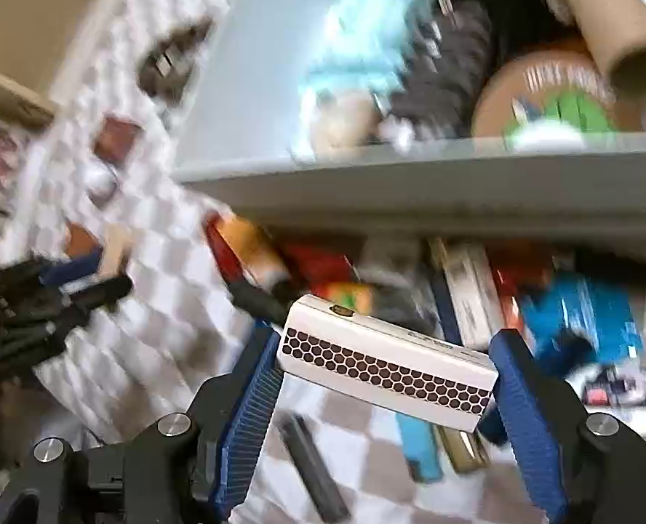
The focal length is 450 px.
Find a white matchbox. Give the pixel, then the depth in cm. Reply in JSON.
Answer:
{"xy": [388, 363], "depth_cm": 11.1}

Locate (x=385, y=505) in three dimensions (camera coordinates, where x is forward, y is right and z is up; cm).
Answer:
(25.7, 3.5, -15.8)

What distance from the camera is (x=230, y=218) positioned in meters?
0.404

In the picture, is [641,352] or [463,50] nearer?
[641,352]

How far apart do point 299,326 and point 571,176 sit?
0.404 ft

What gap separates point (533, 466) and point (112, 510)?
8.5 centimetres

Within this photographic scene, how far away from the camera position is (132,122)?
538 mm

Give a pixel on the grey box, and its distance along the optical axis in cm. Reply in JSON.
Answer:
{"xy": [457, 167], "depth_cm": 17.6}

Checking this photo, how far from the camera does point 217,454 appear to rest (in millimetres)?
78

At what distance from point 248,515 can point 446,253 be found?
0.823ft

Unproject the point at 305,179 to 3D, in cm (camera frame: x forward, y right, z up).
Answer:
(23.2, -1.0, 4.3)

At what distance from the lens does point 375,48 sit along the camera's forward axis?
303 millimetres

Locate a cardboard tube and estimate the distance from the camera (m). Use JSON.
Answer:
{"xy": [609, 7], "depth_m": 0.159}

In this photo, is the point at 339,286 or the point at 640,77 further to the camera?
the point at 339,286

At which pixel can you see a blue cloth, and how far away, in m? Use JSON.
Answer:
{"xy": [362, 29], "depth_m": 0.330}

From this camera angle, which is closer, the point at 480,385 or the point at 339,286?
the point at 480,385

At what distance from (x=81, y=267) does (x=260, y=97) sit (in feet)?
0.658

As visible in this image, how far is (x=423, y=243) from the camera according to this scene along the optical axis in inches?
11.03

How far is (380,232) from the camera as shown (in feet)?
0.965

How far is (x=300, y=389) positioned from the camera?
0.319m

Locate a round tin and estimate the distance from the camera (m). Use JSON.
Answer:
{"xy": [551, 94], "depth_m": 0.205}

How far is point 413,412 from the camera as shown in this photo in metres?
0.112
